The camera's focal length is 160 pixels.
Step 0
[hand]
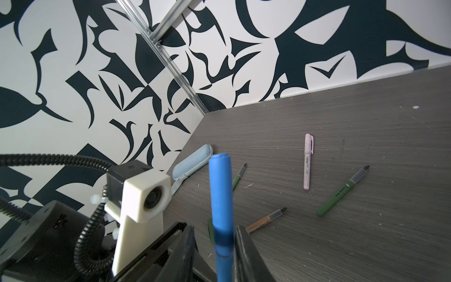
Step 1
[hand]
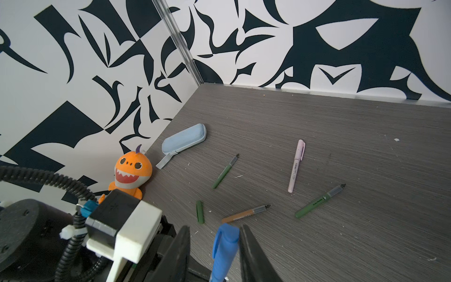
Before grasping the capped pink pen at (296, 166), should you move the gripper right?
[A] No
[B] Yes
[B] Yes
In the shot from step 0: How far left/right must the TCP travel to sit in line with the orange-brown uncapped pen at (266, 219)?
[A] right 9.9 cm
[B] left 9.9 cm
[A] right 9.9 cm
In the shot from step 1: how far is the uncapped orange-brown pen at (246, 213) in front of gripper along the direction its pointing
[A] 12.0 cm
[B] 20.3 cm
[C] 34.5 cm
[B] 20.3 cm
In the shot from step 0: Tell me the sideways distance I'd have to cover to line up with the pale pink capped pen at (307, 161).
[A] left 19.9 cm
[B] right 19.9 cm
[B] right 19.9 cm
